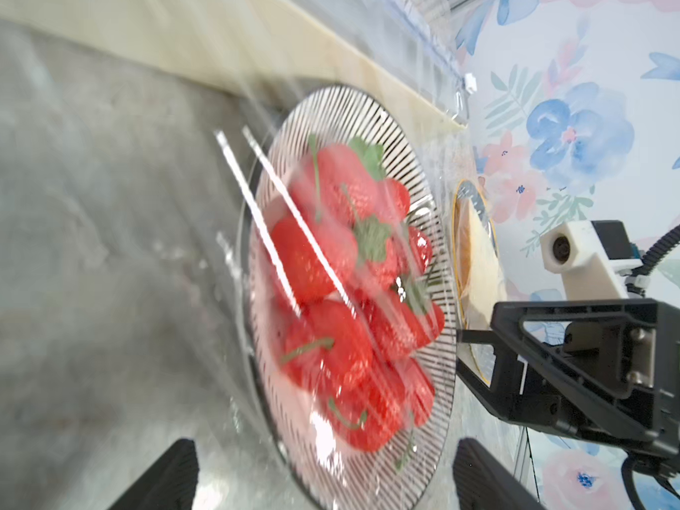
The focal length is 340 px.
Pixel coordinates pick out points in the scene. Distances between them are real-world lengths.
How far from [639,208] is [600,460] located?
15.83 inches

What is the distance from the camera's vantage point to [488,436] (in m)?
0.434

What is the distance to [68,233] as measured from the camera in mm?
98

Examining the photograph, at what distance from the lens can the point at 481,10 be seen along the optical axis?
60.2 centimetres

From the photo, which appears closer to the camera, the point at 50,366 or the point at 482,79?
the point at 50,366

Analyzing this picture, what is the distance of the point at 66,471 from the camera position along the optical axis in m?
0.090

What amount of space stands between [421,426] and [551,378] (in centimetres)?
7.2

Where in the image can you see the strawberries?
(313,261)

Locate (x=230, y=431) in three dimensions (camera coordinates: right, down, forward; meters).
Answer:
(-0.045, 0.067, 0.134)

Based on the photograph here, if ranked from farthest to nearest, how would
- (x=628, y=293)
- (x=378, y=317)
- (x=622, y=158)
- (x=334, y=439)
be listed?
(x=622, y=158) → (x=628, y=293) → (x=378, y=317) → (x=334, y=439)

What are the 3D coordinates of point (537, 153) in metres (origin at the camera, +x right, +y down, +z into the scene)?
(0.332, -0.160, 0.582)

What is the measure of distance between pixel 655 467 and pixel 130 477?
10.54 inches

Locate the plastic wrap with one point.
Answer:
[260,225]

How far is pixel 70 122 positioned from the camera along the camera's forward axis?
10.2cm

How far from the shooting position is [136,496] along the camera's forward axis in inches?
2.71

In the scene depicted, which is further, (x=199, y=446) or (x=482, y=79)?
(x=482, y=79)

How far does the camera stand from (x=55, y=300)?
0.094 m

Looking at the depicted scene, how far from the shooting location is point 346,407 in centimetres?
14.2

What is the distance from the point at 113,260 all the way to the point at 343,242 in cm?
8.9
